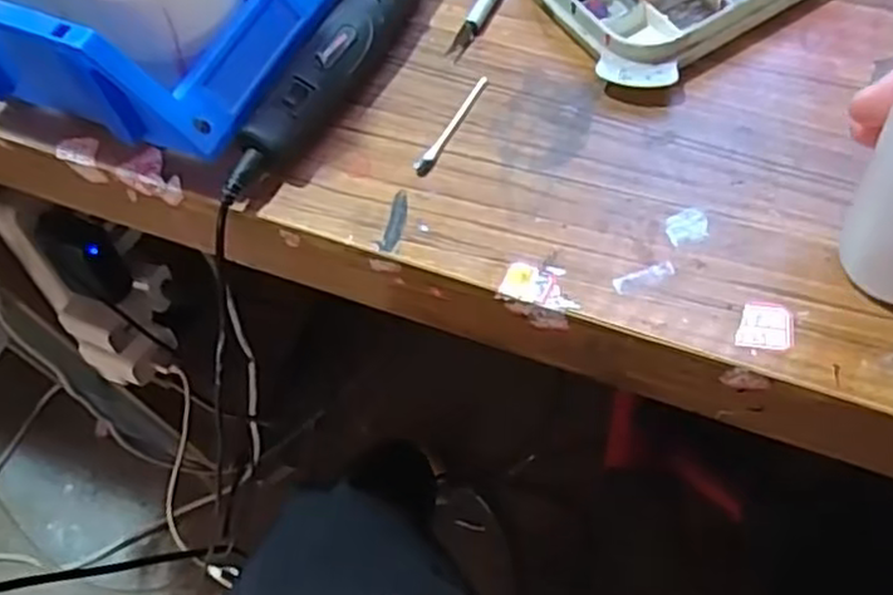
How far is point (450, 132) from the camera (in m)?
0.35
